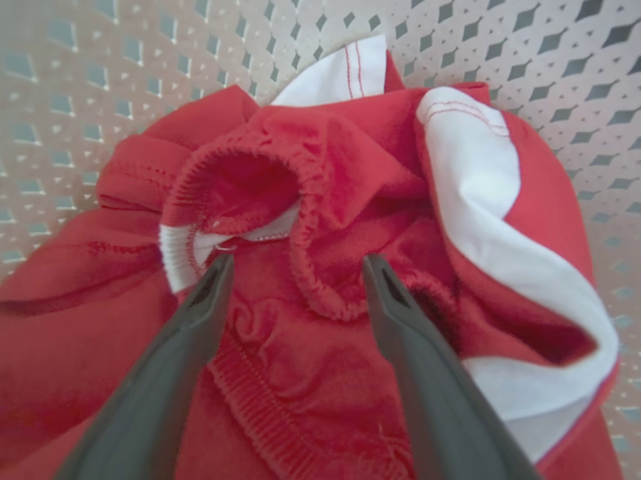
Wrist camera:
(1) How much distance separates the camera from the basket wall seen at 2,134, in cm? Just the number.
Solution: 8.2
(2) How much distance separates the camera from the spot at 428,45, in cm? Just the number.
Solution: 14.7
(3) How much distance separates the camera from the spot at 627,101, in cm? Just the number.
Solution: 11.9
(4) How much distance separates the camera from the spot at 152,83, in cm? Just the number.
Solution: 11.4
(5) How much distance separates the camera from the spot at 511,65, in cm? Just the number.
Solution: 13.6
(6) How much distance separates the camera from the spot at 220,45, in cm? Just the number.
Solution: 12.4
